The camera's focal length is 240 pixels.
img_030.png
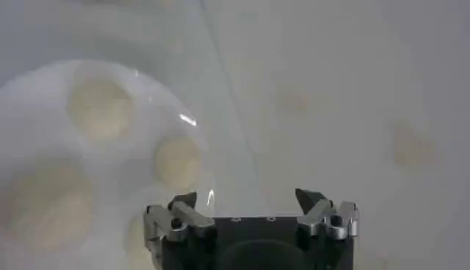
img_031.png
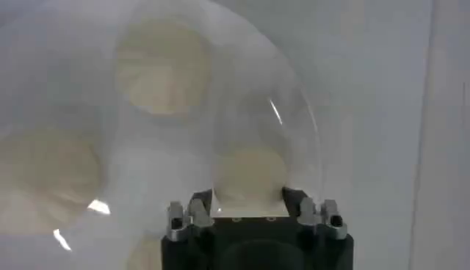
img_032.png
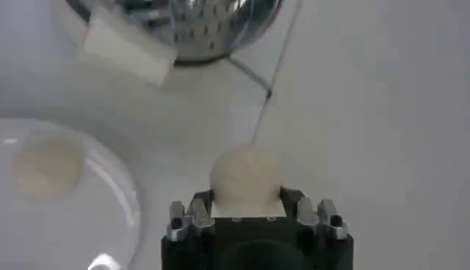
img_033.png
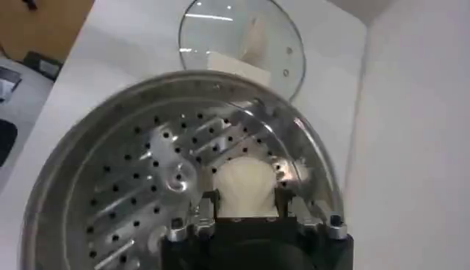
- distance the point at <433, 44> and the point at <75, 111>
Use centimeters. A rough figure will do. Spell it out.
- sixty-five centimetres
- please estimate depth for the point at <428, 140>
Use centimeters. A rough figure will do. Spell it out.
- forty centimetres
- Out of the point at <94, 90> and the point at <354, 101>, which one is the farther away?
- the point at <354, 101>
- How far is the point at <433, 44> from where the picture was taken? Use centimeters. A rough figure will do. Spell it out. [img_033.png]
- forty-four centimetres
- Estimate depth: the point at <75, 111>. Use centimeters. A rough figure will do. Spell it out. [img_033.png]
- forty centimetres
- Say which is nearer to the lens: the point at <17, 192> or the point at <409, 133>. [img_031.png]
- the point at <17, 192>
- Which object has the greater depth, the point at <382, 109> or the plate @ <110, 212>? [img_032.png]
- the point at <382, 109>
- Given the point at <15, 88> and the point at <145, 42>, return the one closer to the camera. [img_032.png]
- the point at <145, 42>
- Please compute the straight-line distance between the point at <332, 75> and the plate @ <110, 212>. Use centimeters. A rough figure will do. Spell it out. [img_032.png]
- sixty-seven centimetres
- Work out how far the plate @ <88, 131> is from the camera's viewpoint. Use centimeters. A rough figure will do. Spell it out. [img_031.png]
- twenty centimetres
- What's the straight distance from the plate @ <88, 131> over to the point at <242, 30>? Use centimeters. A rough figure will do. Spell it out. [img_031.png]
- sixteen centimetres
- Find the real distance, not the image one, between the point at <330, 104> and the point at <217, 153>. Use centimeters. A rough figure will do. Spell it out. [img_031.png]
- fourteen centimetres
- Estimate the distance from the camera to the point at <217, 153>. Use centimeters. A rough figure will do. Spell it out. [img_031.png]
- twenty-three centimetres
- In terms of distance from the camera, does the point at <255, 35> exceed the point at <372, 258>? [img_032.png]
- no
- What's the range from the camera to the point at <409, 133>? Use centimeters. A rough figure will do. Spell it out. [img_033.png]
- forty-three centimetres
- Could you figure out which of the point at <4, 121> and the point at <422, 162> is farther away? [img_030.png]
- the point at <422, 162>
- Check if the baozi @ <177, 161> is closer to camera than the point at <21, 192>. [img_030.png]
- no
